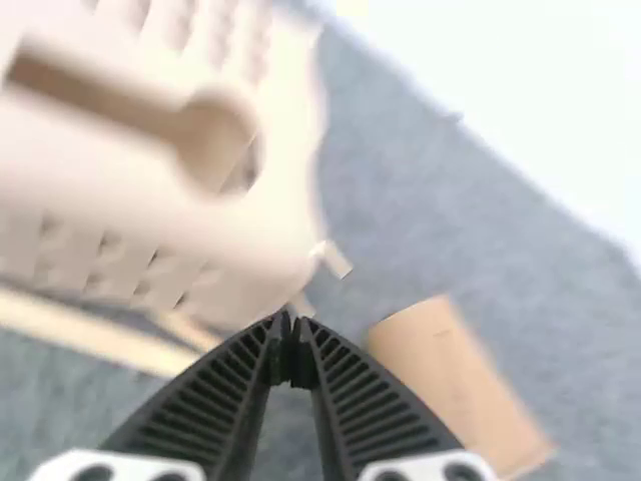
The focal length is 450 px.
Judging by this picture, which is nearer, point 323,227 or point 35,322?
point 35,322

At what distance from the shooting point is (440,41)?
42.4cm

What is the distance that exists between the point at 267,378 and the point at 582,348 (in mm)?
364

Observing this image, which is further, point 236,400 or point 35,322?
point 35,322

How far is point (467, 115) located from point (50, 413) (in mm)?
440

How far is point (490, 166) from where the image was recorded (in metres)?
0.458

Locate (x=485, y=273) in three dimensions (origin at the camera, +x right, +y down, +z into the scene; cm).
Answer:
(13.5, 2.8, 36.6)

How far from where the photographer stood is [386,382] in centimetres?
9.9

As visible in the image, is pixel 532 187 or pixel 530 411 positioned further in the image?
pixel 532 187

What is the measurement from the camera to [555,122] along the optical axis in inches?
18.19

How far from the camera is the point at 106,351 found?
0.193 m

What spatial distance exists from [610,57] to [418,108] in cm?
17.1

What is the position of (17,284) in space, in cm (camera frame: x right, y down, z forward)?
(-12.3, 1.9, 18.8)

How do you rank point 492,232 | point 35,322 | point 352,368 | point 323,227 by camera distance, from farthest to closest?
point 492,232
point 323,227
point 35,322
point 352,368

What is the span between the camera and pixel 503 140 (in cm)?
48.8

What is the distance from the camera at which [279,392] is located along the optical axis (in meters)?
0.225

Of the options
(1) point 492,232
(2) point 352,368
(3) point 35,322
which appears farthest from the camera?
(1) point 492,232

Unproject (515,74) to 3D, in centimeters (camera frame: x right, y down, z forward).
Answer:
(18.8, -15.5, 43.5)

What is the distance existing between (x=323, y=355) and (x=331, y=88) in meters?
0.305

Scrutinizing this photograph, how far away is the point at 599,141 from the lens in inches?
18.38

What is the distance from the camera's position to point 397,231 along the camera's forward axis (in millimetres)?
334

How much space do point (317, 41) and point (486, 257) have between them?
235 mm

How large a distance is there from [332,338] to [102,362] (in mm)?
123
